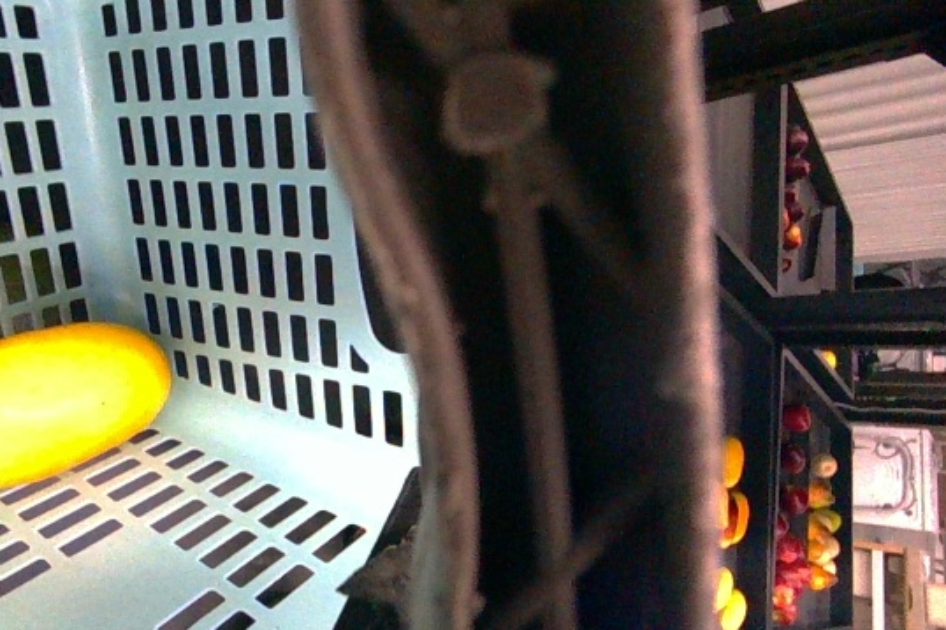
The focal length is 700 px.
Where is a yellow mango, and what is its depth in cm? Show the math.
Location: (32, 403)
Opposite edges: (11, 338), (54, 474)
Span in the image = √((54 − 11)² + (474 − 338)²) = 143 px
Physical span ≈ 5.9 cm
Distance from the camera = focal length × physical span ÷ span in the image = 700 × 5.9 ÷ 143 = 28.9 cm
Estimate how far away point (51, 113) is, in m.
0.291
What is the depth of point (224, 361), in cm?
31.8
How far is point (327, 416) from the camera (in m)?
0.298
